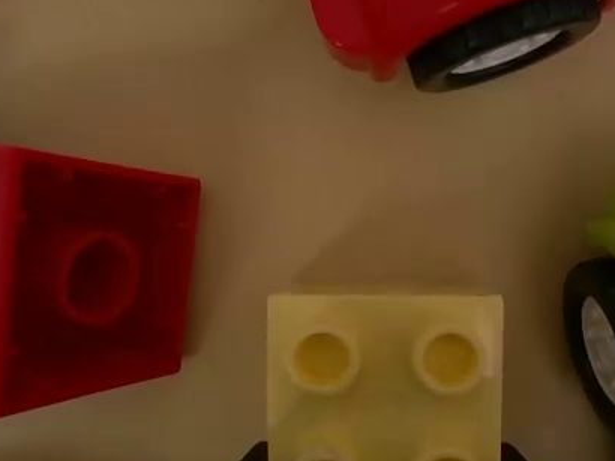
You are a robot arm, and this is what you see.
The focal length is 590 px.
1. camera to point (441, 235) distance pls
(Unit: millimeters) Return JSON.
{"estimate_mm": 99}
2. Would you say point (203, 204) sits under 60 millimeters away from the camera? Return JSON.
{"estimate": false}
3. What is the depth value of point (185, 89)? (Unit: millimeters) Return JSON.
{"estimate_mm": 104}
